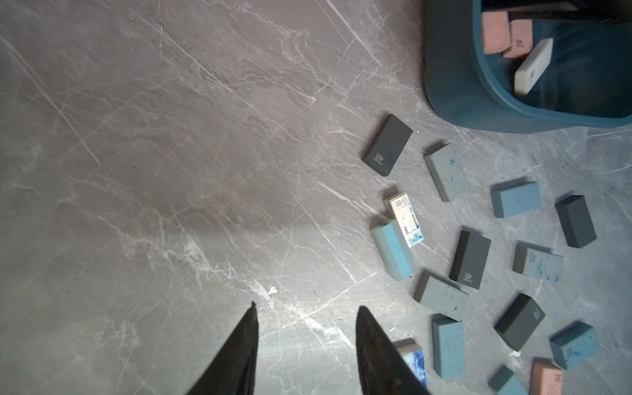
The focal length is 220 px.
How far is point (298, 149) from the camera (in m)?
0.185
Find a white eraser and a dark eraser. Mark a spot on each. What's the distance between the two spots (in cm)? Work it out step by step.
White eraser: pixel (398, 202), depth: about 18.7 cm
Dark eraser: pixel (389, 142), depth: about 18.8 cm
Gap in the image plane: about 4.8 cm
Depth gap = 18.8 - 18.7 = 0.1 cm
Straight-line distance = sqrt(gap in the image plane^2 + depth gap^2) = sqrt(4.8^2 + 0.1^2) = 4.8 cm
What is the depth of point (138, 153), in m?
0.166
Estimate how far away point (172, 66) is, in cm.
17.0
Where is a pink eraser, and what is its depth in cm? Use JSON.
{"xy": [497, 39], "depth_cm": 19.7}
